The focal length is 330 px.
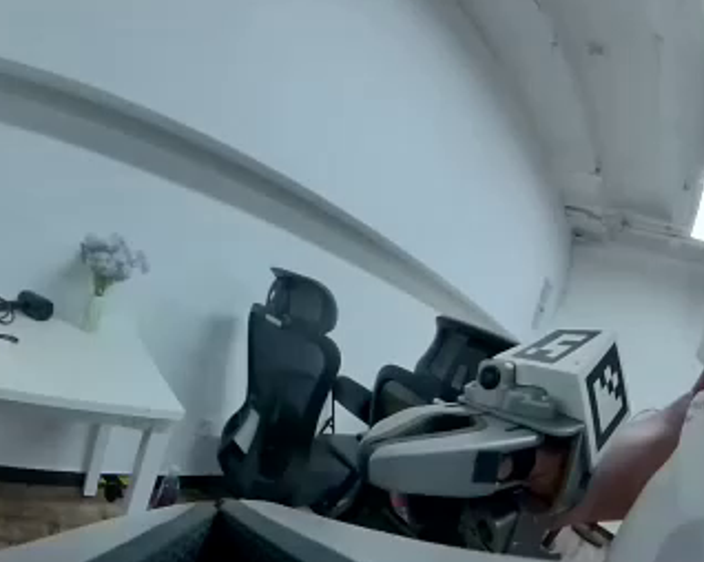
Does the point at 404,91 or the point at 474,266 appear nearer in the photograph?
the point at 404,91

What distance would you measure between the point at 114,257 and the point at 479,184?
7.522 ft

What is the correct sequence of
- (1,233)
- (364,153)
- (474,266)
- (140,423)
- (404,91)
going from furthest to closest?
(474,266) > (404,91) > (364,153) > (1,233) > (140,423)

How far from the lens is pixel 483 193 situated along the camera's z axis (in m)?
2.462

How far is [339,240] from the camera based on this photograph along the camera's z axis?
175.7 cm

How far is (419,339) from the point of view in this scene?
249.9 centimetres

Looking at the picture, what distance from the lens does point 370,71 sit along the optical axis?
1.535m

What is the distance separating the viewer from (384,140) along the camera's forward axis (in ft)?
5.404

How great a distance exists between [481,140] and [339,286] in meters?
1.474

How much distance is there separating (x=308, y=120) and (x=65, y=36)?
913 mm

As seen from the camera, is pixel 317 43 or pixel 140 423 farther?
pixel 317 43

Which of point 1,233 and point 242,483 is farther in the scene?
point 242,483

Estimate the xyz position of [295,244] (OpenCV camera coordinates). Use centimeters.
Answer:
(-25.3, -17.2, 155.7)

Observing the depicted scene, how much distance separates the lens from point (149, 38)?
0.826 meters

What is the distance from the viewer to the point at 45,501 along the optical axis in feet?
2.545

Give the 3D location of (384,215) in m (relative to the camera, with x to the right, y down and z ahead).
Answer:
(0.161, -0.318, 1.721)

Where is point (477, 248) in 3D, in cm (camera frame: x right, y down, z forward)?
(89.1, -23.2, 251.9)

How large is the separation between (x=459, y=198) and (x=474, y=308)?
0.938m

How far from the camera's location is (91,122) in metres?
0.852

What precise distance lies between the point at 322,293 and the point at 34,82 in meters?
1.183

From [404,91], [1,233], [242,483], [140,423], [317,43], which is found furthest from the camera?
[404,91]

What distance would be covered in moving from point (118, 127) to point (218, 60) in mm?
416

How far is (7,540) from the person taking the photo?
51.6cm
